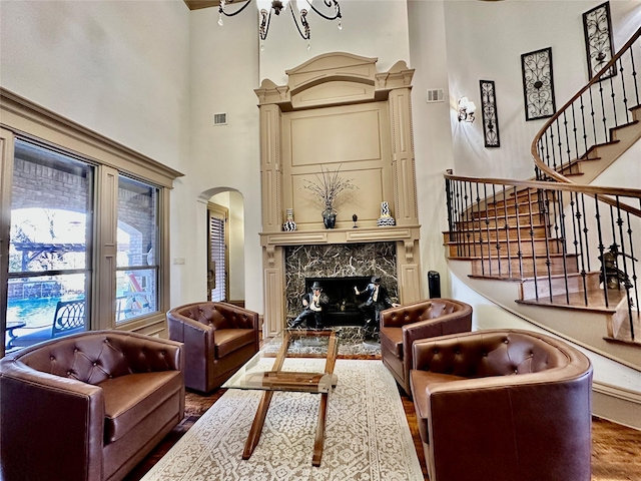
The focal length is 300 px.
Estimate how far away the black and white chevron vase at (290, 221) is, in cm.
493.0
